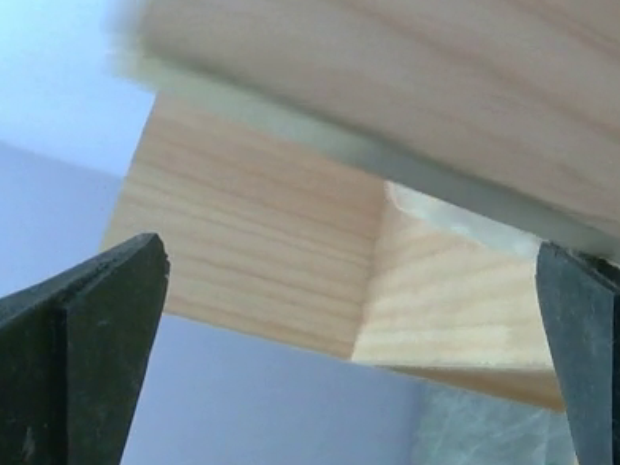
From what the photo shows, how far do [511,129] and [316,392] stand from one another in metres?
0.836

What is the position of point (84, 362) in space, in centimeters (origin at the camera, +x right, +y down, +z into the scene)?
(-3.7, 2.1, 11.1)

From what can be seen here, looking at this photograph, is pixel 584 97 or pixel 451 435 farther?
pixel 451 435

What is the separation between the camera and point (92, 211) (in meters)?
0.866

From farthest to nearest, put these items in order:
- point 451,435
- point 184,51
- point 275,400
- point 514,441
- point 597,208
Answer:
point 275,400 > point 451,435 > point 514,441 > point 597,208 > point 184,51

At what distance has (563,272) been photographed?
0.425 feet

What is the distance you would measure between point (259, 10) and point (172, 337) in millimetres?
808

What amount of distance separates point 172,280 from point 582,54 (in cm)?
38.8

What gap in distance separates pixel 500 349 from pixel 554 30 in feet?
0.749

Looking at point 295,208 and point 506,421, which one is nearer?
point 295,208

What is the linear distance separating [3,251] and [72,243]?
0.256 ft

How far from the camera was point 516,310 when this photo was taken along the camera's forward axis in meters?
0.308

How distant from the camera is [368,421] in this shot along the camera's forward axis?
92.1cm

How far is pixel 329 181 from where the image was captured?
1.691 feet

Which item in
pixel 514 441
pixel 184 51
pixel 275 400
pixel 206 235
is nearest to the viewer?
pixel 184 51

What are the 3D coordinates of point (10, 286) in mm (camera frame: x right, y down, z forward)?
(-370, 64, 823)

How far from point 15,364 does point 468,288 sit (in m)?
0.298

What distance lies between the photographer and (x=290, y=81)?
0.095 meters

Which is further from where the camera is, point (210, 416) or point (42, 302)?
point (210, 416)

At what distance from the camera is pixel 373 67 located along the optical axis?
0.100 m

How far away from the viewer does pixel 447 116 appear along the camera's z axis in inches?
4.07

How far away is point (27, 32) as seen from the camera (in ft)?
2.024

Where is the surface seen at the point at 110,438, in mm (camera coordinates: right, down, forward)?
(-37, 38, 123)
